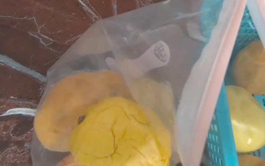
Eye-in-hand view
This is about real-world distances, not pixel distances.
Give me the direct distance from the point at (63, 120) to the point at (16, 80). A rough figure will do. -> ~9 centimetres
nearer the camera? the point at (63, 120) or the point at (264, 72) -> the point at (63, 120)
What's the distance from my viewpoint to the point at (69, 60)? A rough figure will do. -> ~27 centimetres
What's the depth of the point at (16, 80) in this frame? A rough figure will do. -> ~26 centimetres
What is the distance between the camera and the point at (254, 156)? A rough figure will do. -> ~25 centimetres
